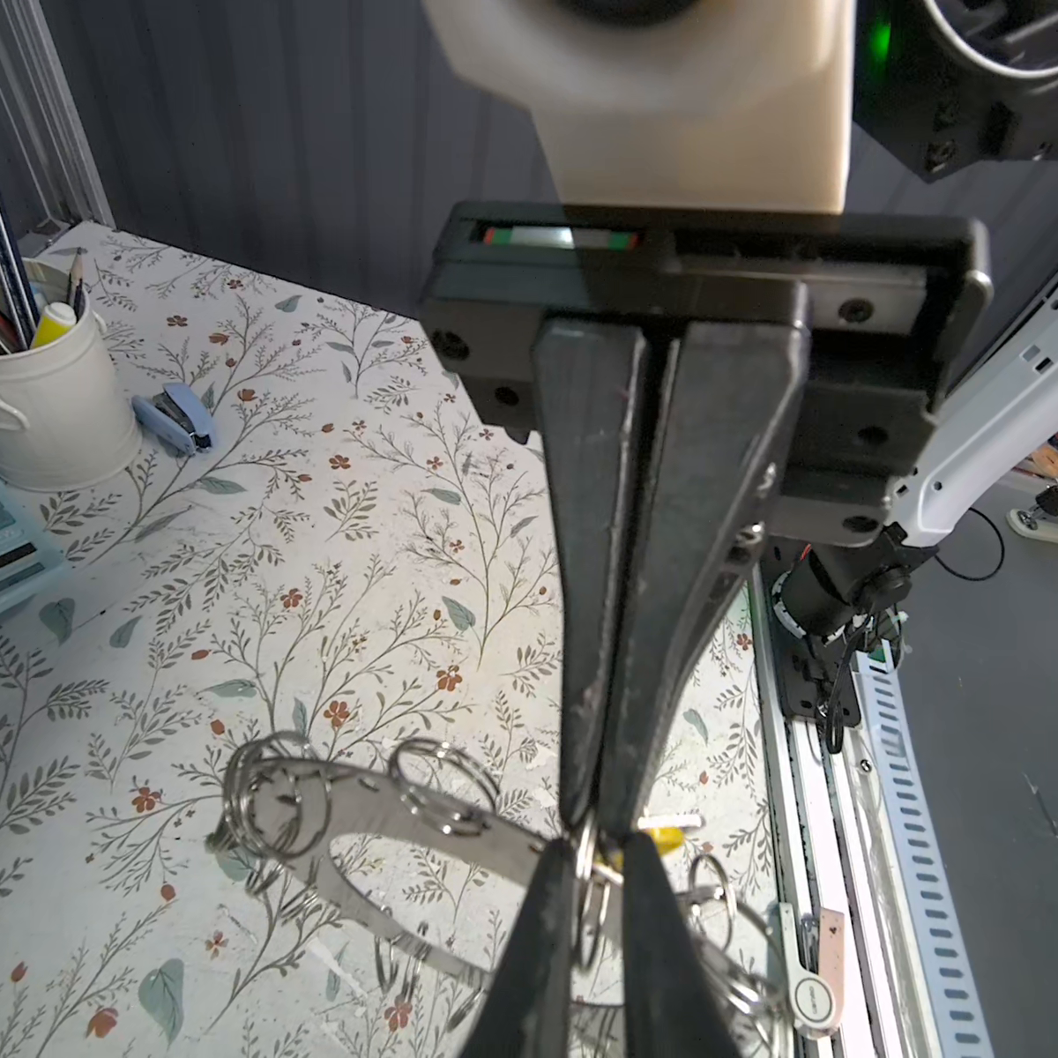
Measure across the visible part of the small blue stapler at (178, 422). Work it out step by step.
Real size ~ 5.9 cm
Opposite edges: (156, 394), (201, 450)
Apparent size = sqrt((201 - 156)**2 + (450 - 394)**2) = 72 px
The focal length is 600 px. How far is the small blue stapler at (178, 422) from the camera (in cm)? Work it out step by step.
Depth = focal length * real size / apparent size = 600 * 5.9 / 72 = 49.2 cm
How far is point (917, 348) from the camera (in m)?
0.112
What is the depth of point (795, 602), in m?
0.516
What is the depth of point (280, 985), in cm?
31.1
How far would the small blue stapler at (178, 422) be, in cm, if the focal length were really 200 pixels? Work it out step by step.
Depth = focal length * real size / apparent size = 200 * 5.9 / 72 = 16.4 cm
